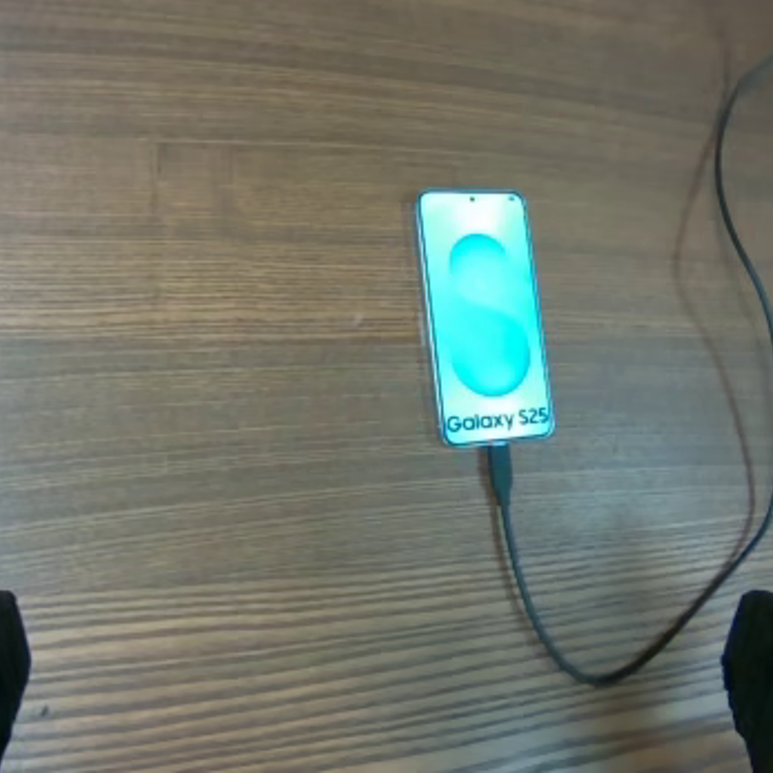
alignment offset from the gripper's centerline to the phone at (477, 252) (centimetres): 5.5 to the right; 4.9 down
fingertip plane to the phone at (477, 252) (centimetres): 33.4
